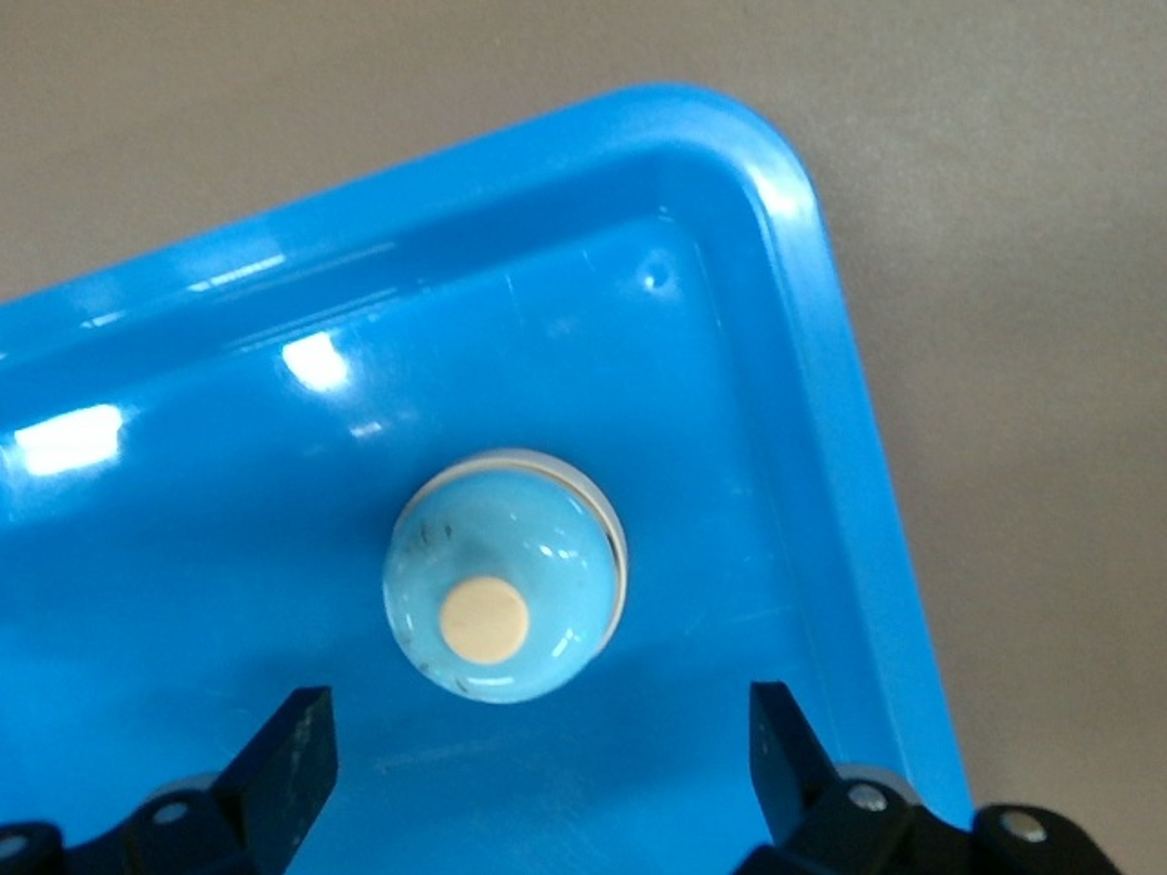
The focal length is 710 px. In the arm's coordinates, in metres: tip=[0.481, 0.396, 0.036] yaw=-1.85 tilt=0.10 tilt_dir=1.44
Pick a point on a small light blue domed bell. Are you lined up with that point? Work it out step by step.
Small light blue domed bell: at (506, 578)
Spot straight below the gripper: (542, 694)
Gap right in the image ≈ -0.007 m
Gap up in the image ≈ 0.029 m
Image right, in the arm's axes = (cos(yaw), sin(yaw)) = (cos(-1.85), sin(-1.85)) = (-0.276, -0.961)
Image up, in the arm's axes = (-sin(yaw), cos(yaw)) = (0.961, -0.276)
Move = gap right × image right + gap up × image up = -0.007 × (-0.276, -0.961) + 0.029 × (0.961, -0.276) = (0.030, -0.001) m
Target = tip + move = (0.481, 0.396) + (0.030, -0.001) = (0.511, 0.395) m
Length of the move = √(0.030² + (-0.001)²) = 0.030 m
Lined up (within 0.02 m)? 0.030 ≥ 0.02, so no
